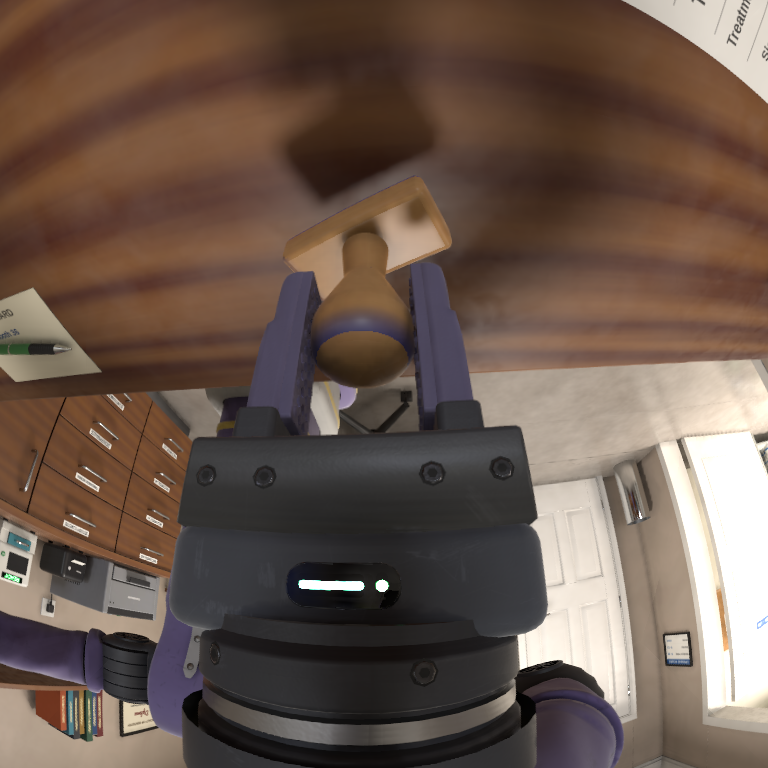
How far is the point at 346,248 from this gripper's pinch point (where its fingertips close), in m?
0.02

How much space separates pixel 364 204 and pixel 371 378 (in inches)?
2.70

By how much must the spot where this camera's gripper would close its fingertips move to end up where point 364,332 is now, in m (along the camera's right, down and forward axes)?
(0.002, 0.020, -0.028)

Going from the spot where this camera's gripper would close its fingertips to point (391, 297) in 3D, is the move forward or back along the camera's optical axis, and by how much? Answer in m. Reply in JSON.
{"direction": "back", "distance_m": 0.021}

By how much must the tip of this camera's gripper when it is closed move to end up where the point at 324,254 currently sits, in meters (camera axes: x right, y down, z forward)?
(-0.016, -0.016, 0.013)

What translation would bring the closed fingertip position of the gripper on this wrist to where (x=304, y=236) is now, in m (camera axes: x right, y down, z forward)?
(-0.024, -0.024, 0.013)

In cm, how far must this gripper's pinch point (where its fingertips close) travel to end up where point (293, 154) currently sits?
7.6

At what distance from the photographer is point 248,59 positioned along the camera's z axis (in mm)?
104

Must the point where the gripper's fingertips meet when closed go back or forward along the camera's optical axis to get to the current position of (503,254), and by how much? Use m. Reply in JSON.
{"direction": "forward", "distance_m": 0.064}

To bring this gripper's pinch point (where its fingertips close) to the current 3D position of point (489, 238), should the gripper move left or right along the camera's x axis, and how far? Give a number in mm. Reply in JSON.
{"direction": "right", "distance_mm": 61}

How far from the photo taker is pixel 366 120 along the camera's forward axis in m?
0.13

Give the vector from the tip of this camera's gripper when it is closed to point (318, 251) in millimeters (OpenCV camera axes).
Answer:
(-18, -17, 12)

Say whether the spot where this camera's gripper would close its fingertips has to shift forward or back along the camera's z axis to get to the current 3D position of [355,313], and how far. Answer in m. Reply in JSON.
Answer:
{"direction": "back", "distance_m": 0.027}

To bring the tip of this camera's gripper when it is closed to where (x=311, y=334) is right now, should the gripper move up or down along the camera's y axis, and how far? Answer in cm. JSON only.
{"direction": "down", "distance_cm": 1.9}

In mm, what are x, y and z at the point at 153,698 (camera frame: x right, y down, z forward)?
(-260, 354, 267)

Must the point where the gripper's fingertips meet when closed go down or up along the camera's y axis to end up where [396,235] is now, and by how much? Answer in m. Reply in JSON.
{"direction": "up", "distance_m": 0.021}

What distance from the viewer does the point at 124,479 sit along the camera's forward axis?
122.6cm

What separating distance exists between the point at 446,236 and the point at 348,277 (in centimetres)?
4.5

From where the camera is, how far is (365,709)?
0.117 feet
